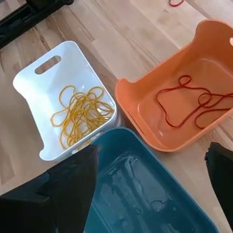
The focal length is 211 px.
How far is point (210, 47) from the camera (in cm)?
36.9
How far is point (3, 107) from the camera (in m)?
0.476
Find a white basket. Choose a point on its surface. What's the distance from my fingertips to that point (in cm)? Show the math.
Where the fingertips would meet: at (155, 152), depth ≈ 10.9 cm
White basket: at (47, 85), depth ≈ 43.5 cm
Forward = object depth − fingertip depth = 43.5 − 10.9 = 32.6 cm
Right of the fingertips ≈ -19.2 cm
Down from the fingertips ≈ -8.4 cm
Distance = √(forward² + right² + down²) = √(32.6² + (-19.2)² + (-8.4)²) = 38.8 cm
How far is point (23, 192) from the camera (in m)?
0.060
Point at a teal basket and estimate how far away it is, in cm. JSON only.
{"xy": [137, 188], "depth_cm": 33.6}
